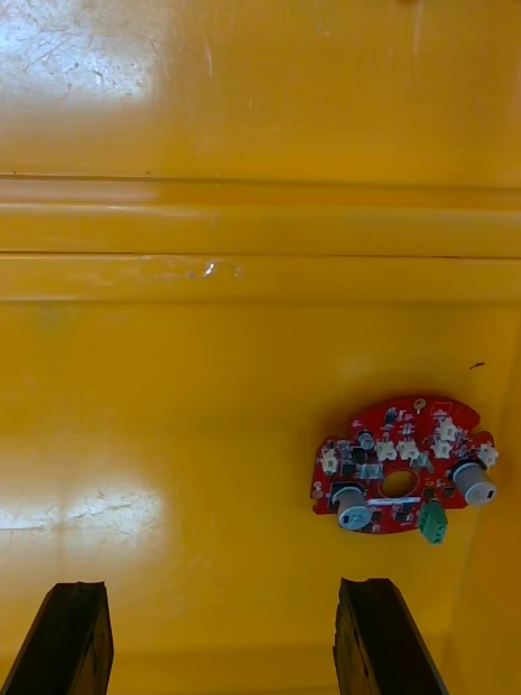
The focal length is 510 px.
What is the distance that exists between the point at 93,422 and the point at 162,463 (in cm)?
4.0

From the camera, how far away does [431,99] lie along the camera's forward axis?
0.702ft

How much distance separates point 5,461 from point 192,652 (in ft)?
0.543

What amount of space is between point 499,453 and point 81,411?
8.50 inches

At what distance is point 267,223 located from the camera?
159 millimetres

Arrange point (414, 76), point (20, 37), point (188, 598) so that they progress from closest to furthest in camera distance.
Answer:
1. point (20, 37)
2. point (414, 76)
3. point (188, 598)

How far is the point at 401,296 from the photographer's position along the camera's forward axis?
0.172m

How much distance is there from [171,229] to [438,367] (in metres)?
0.158

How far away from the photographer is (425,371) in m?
0.256

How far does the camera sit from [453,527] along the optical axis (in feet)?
0.962

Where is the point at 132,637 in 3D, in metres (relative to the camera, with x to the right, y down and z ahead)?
(-0.075, 0.171, 0.292)

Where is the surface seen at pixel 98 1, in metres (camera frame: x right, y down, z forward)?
(-0.060, -0.128, 0.186)

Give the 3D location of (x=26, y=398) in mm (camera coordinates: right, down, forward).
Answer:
(-110, 24, 233)

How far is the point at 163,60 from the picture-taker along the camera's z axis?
19.5 centimetres

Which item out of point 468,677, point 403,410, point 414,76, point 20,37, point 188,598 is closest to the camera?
point 20,37

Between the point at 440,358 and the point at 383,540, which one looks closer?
the point at 440,358

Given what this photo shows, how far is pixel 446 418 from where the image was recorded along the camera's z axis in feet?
0.816

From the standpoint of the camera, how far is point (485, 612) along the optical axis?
0.954 ft

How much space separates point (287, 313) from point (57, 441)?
127mm

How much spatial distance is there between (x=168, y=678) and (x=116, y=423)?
0.180 meters

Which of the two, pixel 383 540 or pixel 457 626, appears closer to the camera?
pixel 383 540

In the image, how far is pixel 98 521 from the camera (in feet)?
0.857

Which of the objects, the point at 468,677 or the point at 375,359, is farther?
the point at 468,677
